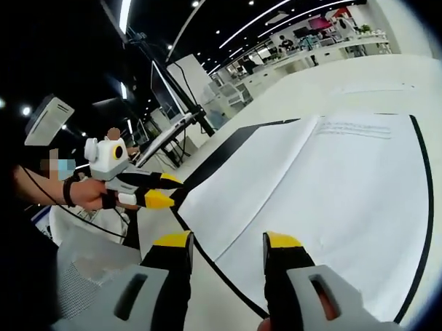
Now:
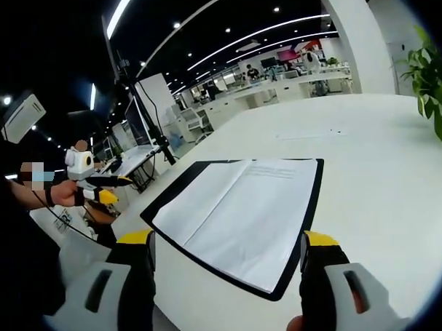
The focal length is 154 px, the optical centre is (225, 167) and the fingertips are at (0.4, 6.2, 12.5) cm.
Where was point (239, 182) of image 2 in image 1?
[311, 144]
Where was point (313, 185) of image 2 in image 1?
[421, 149]
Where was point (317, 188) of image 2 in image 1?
[425, 152]
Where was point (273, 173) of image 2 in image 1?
[358, 131]
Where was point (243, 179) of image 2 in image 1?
[315, 139]
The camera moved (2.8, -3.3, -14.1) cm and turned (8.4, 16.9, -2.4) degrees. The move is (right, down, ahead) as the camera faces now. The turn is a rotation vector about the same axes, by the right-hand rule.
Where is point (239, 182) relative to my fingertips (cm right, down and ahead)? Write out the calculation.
In image 1: (311, 144)
Lens distortion: too large to triangulate
Estimated depth: about 37.5 cm
Right of the camera: about 3.6 cm
Down from the camera: about 3.6 cm
Offset = (right, down, depth) - fingertips = (3.6, 3.6, 37.5) - (0.4, 6.2, 12.5) = (3.2, -2.6, 25.0) cm
Is that point where the fingertips would close? no
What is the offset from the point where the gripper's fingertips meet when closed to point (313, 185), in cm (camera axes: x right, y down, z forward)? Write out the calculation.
In image 1: (421, 149)
Lens distortion: too large to triangulate
Estimated depth: about 27.0 cm
Right of the camera: about 17.6 cm
Down from the camera: about 3.6 cm
Offset = (right, down, depth) - fingertips = (17.6, 3.6, 27.0) - (0.4, 6.2, 12.5) = (17.2, -2.6, 14.5) cm
Is that point where the fingertips would close? no
